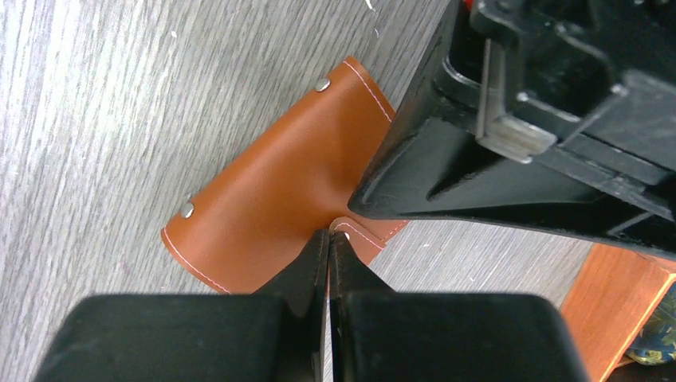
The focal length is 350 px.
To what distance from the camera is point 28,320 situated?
147 mm

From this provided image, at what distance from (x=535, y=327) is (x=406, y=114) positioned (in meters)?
0.07

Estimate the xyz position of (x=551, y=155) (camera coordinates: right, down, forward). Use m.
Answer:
(0.042, -0.008, 0.066)

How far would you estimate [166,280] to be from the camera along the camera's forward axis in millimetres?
159

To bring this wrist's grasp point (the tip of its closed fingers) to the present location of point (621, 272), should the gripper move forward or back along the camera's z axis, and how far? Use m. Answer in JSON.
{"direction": "forward", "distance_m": 0.092}

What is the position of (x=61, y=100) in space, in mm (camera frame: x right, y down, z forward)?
(-91, -32, 115)

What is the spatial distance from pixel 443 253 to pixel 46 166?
0.642ft

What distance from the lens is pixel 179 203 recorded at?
0.14 meters

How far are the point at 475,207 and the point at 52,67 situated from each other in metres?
0.14

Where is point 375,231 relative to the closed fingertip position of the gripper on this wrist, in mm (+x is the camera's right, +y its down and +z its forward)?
(22, -1, 10)

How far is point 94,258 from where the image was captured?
0.14m

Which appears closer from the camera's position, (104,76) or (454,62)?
(454,62)

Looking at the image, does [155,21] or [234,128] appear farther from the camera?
[234,128]

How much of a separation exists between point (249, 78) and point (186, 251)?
7.0 cm

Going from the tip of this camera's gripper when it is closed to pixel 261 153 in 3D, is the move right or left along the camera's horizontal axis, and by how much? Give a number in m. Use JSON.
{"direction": "left", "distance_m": 0.025}

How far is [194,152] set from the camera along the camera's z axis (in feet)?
0.45

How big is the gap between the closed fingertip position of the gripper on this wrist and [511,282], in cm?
16.7

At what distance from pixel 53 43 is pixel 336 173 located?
0.10m

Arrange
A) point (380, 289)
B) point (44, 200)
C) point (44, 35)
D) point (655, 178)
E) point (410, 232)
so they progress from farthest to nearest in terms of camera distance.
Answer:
point (410, 232)
point (44, 200)
point (44, 35)
point (380, 289)
point (655, 178)

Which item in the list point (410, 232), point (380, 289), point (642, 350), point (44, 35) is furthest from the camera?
point (642, 350)

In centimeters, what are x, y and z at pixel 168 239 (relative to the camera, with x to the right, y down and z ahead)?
(-6.3, 1.7, 13.1)

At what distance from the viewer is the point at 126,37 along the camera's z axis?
11.2cm

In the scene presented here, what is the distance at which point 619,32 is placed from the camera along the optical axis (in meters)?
0.05

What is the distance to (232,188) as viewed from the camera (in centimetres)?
13.1

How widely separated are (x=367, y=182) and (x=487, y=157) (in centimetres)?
4.2

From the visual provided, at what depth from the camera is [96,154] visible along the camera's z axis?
0.411ft

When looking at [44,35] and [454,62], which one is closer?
[454,62]
